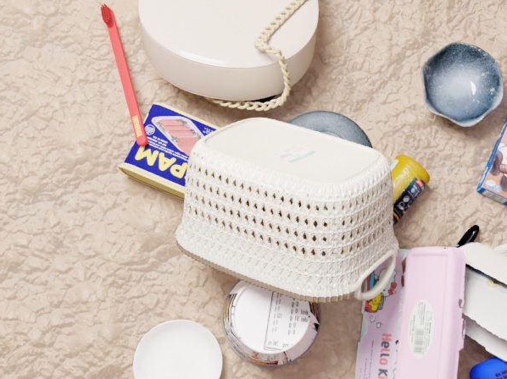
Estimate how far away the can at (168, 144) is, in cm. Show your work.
Opposite edges: (185, 113), (149, 185)
True span across the line of sight ≈ 9.9 cm
Span in pixels = √((185 - 149)² + (185 - 113)²) = 80 px
Focal length ≈ 780 px
Distance from the camera = focal length · true span / span in pixels = 780 · 9.9 / 80 = 96.5 cm
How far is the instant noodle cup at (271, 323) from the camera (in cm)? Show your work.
Opposite edges: (223, 310), (315, 338)
True span across the line of sight ≈ 11.3 cm
Span in pixels = √((315 - 223)² + (338 - 310)²) = 96 px
Distance from the camera = focal length · true span / span in pixels = 780 · 11.3 / 96 = 91.8 cm
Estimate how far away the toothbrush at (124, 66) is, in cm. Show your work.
Opposite edges: (104, 4), (143, 147)
True span across the line of sight ≈ 18.2 cm
Span in pixels = √((143 - 104)² + (147 - 4)²) = 148 px
Distance from the camera = focal length · true span / span in pixels = 780 · 18.2 / 148 = 95.9 cm
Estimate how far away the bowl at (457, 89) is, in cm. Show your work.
Opposite edges: (462, 42), (462, 126)
True span across the line of sight ≈ 11.0 cm
Span in pixels = 126 - 42 = 84 px
Distance from the camera = focal length · true span / span in pixels = 780 · 11.0 / 84 = 102.1 cm
